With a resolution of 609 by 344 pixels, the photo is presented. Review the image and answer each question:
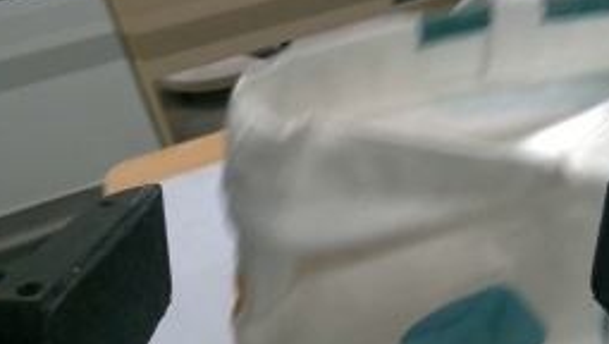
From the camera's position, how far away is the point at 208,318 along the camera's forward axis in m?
0.327

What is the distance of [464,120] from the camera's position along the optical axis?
0.192m

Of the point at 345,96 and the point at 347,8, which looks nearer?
the point at 345,96

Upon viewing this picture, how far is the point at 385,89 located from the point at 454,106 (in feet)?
0.092

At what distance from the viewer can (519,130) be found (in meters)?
0.192

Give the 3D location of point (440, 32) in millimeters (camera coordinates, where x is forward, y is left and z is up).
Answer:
(181, -48, 49)

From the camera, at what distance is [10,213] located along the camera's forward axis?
1390 millimetres

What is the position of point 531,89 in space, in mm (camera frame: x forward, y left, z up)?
(195, -87, 31)

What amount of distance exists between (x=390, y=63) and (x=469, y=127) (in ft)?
0.125

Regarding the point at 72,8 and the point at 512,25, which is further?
the point at 72,8

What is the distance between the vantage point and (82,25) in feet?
4.093

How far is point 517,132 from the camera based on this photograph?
0.630ft

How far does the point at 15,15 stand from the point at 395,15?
99.3 cm

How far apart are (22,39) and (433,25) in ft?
4.155

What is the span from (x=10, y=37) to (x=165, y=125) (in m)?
0.416

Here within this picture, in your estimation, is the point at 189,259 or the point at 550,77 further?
the point at 189,259

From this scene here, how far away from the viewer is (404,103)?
19.1cm

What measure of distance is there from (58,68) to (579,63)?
129.6 cm

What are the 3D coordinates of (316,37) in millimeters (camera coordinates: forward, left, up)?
(1490, -36, 385)

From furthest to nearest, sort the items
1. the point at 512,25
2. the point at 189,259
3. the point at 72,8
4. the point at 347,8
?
1. the point at 347,8
2. the point at 72,8
3. the point at 189,259
4. the point at 512,25

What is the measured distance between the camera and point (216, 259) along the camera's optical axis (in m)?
0.372

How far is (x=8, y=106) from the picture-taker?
4.151 feet

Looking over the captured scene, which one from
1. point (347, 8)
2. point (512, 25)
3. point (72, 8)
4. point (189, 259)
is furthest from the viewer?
point (347, 8)
